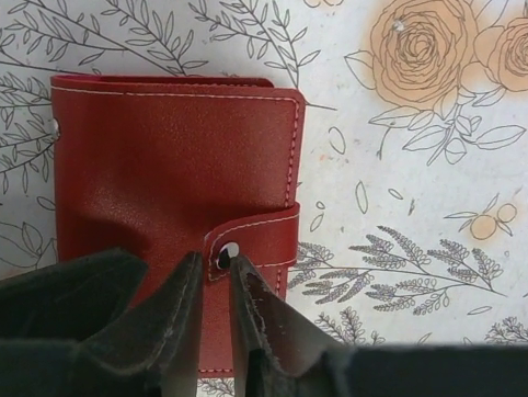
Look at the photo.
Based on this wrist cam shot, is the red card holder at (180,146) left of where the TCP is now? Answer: Yes
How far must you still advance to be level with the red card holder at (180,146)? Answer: 2.5 centimetres
